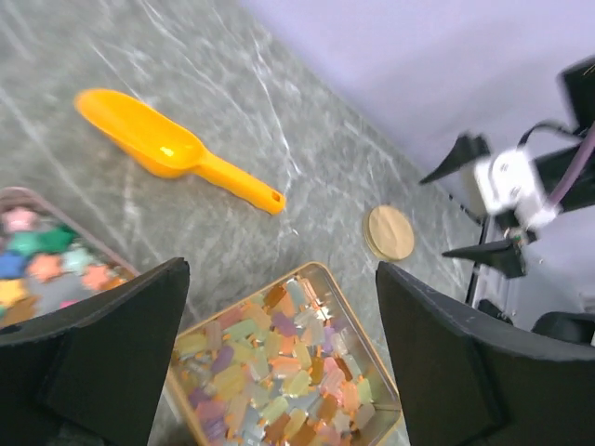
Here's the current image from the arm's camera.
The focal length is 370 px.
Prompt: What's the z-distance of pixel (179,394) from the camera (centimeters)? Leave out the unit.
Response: 29.2

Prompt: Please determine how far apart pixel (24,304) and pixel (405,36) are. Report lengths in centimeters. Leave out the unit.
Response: 55.8

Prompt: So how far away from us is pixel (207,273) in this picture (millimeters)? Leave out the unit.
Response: 379

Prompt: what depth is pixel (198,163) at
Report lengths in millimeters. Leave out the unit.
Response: 375

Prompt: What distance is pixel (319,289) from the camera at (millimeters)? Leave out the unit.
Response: 412

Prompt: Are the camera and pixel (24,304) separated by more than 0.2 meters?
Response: Yes

